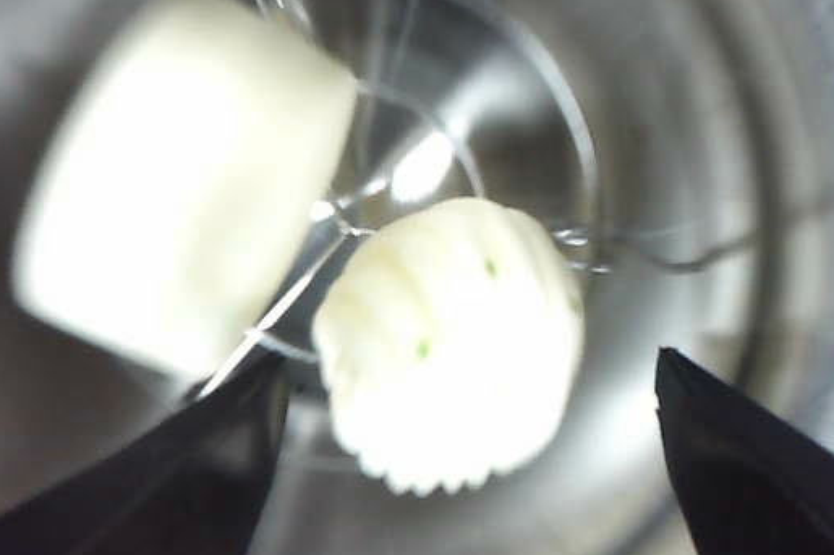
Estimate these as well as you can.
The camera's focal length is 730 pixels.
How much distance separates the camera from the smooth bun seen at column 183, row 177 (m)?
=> The range from the camera to the smooth bun seen at column 183, row 177 is 0.113 metres.
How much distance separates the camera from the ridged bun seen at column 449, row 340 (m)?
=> The range from the camera to the ridged bun seen at column 449, row 340 is 0.129 metres.
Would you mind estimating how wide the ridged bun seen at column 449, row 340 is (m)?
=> Edge to edge, the ridged bun seen at column 449, row 340 spans 0.051 metres.
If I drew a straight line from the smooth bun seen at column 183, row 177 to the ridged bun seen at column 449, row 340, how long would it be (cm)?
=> The real-world distance between the smooth bun seen at column 183, row 177 and the ridged bun seen at column 449, row 340 is approximately 5.2 centimetres.
